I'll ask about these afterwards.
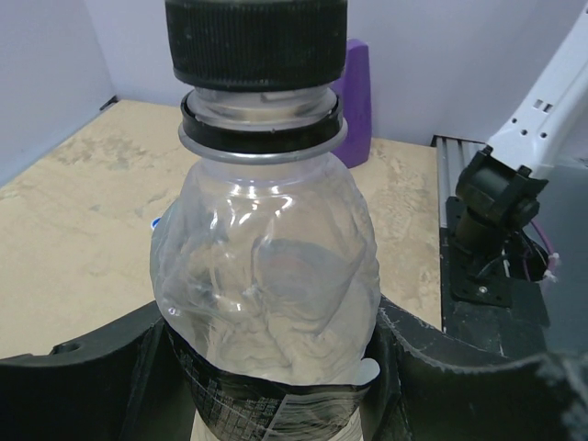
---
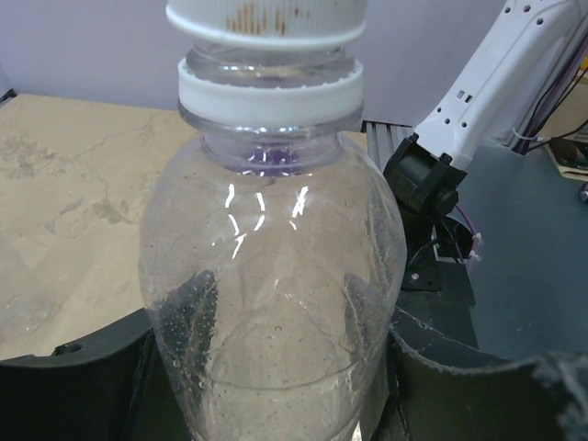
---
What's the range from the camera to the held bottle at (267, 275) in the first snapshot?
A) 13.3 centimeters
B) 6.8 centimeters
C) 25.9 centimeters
B
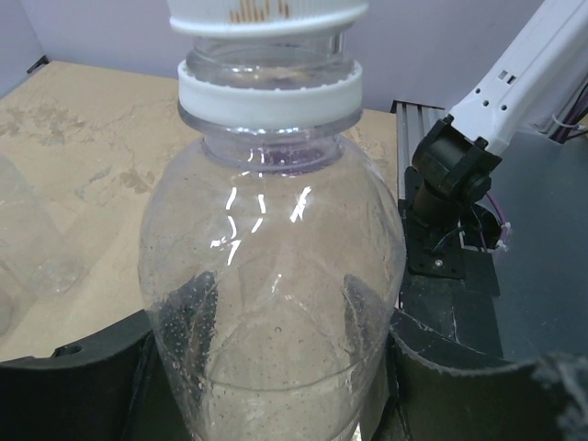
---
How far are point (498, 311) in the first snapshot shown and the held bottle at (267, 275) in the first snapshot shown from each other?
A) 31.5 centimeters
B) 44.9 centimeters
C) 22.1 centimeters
B
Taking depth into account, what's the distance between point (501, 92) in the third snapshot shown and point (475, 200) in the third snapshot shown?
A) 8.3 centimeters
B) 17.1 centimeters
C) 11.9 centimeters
C
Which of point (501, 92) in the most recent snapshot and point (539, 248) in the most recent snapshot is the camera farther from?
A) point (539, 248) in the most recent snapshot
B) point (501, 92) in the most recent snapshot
A
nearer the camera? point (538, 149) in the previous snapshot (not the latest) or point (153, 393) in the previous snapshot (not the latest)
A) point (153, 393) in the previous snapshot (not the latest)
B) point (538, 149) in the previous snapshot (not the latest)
A
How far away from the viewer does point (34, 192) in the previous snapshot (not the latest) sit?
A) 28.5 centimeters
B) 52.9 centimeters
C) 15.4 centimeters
B
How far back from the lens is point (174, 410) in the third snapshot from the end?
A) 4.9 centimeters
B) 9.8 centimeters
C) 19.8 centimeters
B
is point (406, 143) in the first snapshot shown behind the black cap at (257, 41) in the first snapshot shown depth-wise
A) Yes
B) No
A
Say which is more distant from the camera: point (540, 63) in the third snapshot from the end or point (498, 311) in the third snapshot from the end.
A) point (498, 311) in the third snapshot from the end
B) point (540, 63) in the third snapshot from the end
B
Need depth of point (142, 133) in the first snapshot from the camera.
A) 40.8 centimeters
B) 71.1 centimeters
B
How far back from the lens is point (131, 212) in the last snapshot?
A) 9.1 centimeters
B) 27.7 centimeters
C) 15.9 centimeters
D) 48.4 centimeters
D
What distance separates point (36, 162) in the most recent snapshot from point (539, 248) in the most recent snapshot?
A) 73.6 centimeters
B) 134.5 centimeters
A
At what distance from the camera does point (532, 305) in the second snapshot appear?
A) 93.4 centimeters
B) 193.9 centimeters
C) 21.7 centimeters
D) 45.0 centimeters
D
